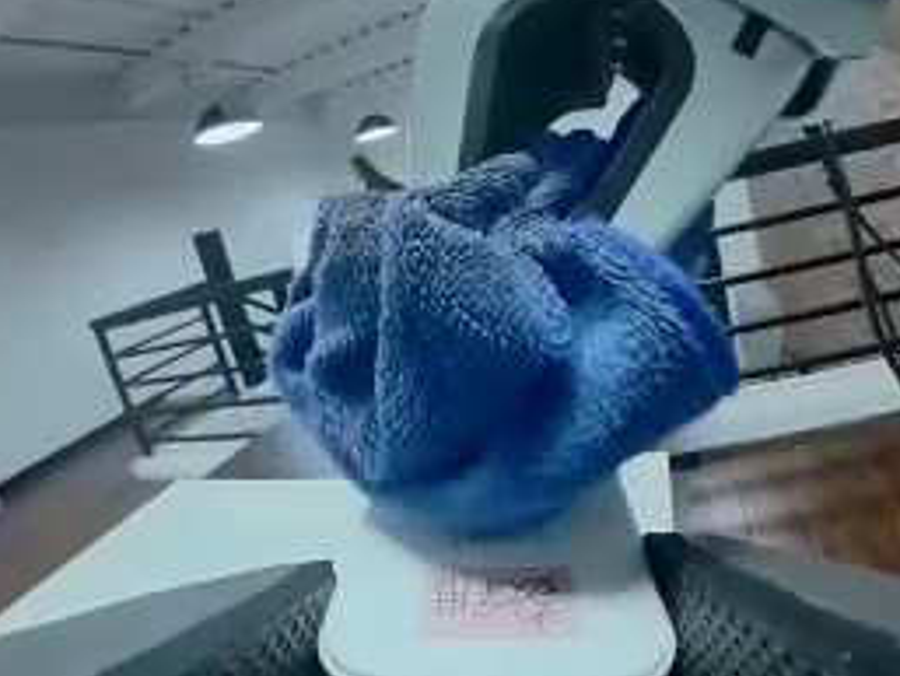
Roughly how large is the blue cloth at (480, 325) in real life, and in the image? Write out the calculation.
Real span ≈ 7.0 cm
Opposite edges: (400, 193), (580, 489)
Span in the image = √((580 − 400)² + (489 − 193)²) = 346 px
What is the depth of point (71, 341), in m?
3.558
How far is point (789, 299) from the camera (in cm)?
178.7
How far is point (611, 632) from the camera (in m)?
0.069
